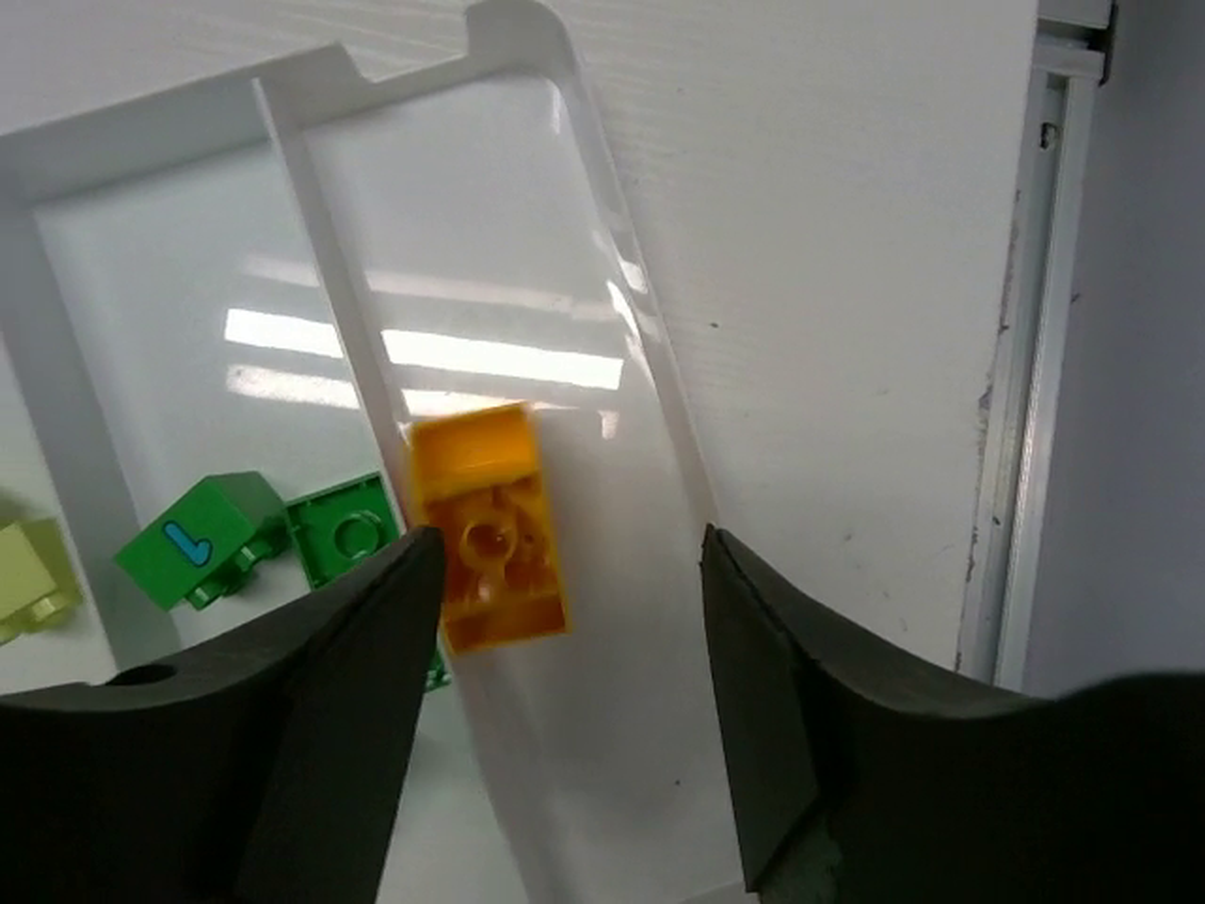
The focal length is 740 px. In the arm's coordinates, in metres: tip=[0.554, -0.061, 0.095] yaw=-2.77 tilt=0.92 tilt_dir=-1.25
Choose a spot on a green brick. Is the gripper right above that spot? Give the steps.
Green brick: pixel (202, 547)
Spot straight below the gripper: (564, 524)
Gap right in the image: about -0.092 m
Gap up in the image: about -0.004 m
Image right, in the arm's axes = (cos(yaw), sin(yaw)) = (cos(-2.77), sin(-2.77)) = (-0.932, -0.363)
Image up, in the arm's axes = (-sin(yaw), cos(yaw)) = (0.363, -0.932)
Move = gap right * image right + gap up * image up = -0.092 * (-0.932, -0.363) + (-0.004) * (0.363, -0.932) = (0.084, 0.037) m
Goal = tip + move = (0.554, -0.061) + (0.084, 0.037) = (0.638, -0.024) m
Length of the move = sqrt(0.084^2 + 0.037^2) = 0.092 m
Lined up (within 0.02 m)? 0.092 >= 0.02, so no
